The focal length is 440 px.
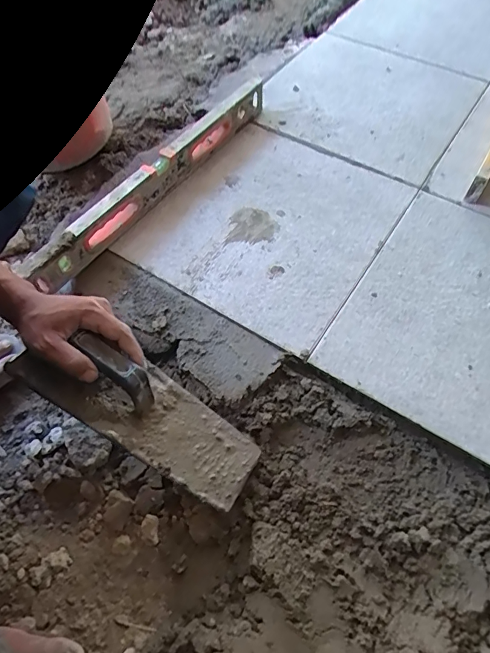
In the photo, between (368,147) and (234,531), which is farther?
(368,147)

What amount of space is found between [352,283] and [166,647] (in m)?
0.502

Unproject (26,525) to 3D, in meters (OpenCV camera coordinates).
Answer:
(-0.264, 0.241, 0.531)

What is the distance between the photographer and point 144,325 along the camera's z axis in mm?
628

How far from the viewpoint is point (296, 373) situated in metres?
0.589

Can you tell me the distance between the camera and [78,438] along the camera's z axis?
0.567m

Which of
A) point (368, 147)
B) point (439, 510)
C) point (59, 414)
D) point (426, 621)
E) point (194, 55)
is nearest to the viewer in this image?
point (426, 621)

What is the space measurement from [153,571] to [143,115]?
0.865m

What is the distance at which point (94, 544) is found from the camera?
52.4cm

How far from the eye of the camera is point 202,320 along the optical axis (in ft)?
2.049

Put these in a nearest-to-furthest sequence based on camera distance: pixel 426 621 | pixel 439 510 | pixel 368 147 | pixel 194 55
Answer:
1. pixel 426 621
2. pixel 439 510
3. pixel 368 147
4. pixel 194 55

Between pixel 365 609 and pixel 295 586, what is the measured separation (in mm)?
77

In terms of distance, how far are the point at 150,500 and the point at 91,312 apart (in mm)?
246

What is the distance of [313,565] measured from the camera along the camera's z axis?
0.478 metres

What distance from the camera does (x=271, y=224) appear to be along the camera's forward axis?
721 millimetres

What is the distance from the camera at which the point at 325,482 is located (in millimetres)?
534

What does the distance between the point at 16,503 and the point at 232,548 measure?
0.276m

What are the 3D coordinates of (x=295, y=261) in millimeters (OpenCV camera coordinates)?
(77, -99, 669)

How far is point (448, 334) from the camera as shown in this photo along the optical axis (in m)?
0.596

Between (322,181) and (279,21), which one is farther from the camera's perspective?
(279,21)

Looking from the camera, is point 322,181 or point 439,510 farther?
point 322,181

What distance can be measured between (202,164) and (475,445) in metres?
0.626

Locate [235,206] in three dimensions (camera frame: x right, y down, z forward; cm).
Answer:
(-1.7, -20.3, 74.3)
